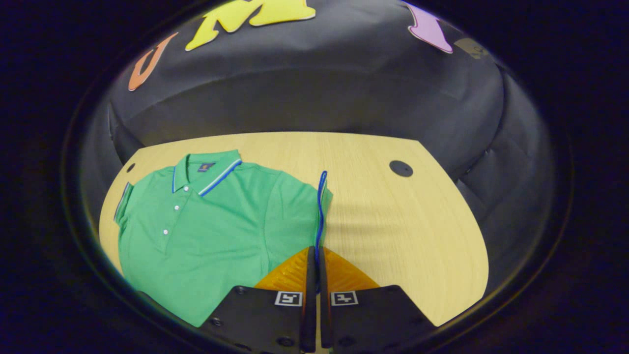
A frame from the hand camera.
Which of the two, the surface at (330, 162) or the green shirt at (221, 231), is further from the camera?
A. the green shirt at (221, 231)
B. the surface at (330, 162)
B.
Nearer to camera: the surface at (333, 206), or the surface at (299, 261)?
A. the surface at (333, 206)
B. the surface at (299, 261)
B.
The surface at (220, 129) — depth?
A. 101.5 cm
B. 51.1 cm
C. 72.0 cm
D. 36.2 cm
D.
